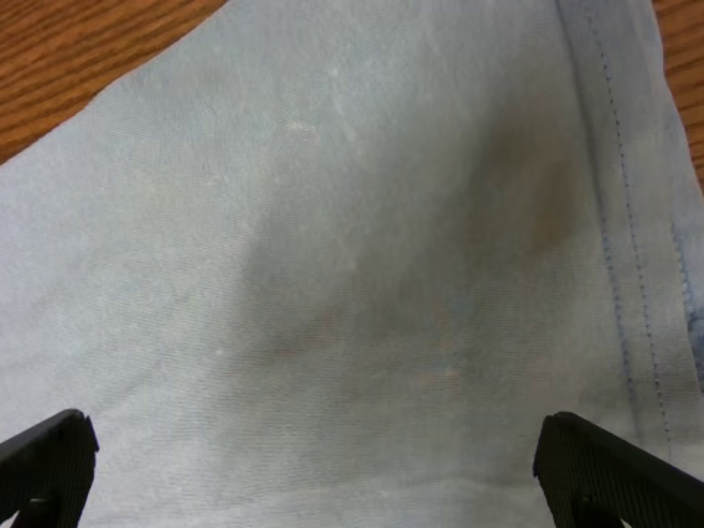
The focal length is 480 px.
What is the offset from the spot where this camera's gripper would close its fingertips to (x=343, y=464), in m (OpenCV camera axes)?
(0.005, 0.034, 0.069)

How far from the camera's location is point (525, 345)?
0.14 m

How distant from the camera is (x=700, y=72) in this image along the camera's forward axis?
12.0cm

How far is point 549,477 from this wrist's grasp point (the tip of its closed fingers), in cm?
4.6

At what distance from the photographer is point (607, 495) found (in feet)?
0.25

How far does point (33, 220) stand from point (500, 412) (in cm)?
17.3

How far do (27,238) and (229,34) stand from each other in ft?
0.35

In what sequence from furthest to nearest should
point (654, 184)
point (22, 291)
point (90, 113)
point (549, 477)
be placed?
point (22, 291) > point (90, 113) > point (654, 184) > point (549, 477)

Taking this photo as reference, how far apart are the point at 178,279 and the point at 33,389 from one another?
86mm

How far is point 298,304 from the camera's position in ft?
0.50

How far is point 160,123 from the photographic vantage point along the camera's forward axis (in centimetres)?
14.7

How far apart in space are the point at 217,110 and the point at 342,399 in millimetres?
100

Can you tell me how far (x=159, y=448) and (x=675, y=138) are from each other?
192 mm

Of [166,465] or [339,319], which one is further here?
[166,465]

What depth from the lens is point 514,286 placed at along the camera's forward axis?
0.14 m

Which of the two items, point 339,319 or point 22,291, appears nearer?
point 339,319

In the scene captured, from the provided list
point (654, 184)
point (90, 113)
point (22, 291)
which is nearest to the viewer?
point (654, 184)

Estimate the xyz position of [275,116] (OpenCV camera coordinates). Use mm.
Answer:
(-23, -44, 140)

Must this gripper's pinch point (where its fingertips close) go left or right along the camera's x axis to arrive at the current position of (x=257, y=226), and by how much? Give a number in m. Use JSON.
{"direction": "left", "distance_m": 0.023}

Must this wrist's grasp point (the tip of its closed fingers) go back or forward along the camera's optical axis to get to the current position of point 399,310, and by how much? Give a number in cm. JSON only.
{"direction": "forward", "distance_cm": 5.3}

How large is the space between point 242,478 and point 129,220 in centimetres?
10.2

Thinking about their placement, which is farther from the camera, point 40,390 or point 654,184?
point 40,390

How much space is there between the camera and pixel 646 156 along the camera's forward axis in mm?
126

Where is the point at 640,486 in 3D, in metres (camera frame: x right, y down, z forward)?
(0.041, 0.031, 0.070)

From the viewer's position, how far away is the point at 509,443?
15.1 cm

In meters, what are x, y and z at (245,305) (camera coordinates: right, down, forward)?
(-0.036, 0.014, 0.156)

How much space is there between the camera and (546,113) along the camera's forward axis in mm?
128
